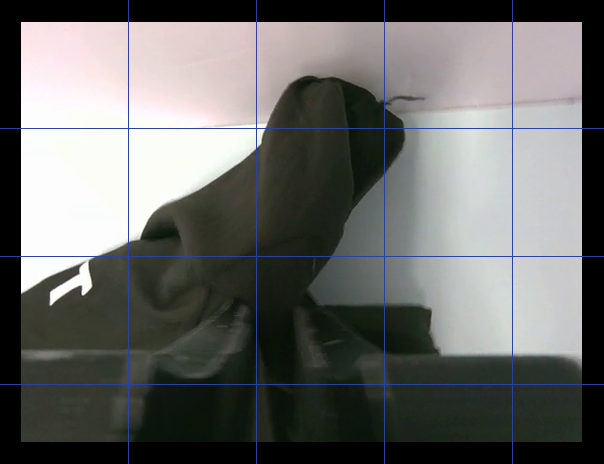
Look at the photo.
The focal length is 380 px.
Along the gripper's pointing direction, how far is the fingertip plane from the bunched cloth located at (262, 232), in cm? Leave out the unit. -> 1.0
